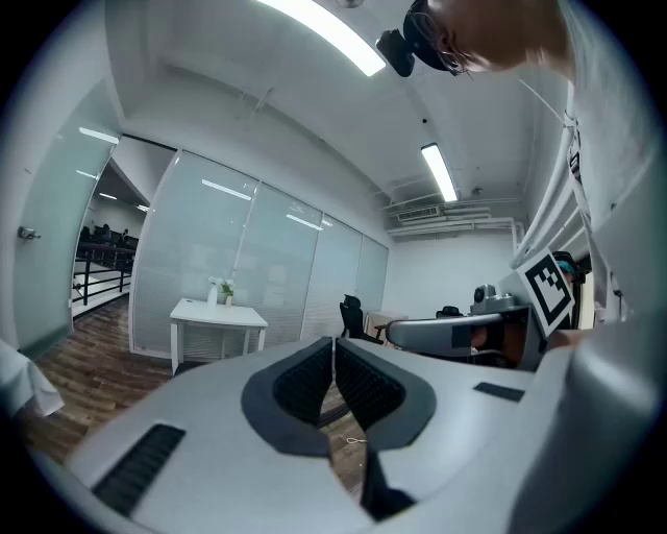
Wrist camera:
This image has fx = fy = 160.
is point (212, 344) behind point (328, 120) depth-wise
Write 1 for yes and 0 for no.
0

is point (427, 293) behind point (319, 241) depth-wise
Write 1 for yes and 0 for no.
1

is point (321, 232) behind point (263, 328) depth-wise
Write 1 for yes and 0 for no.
1

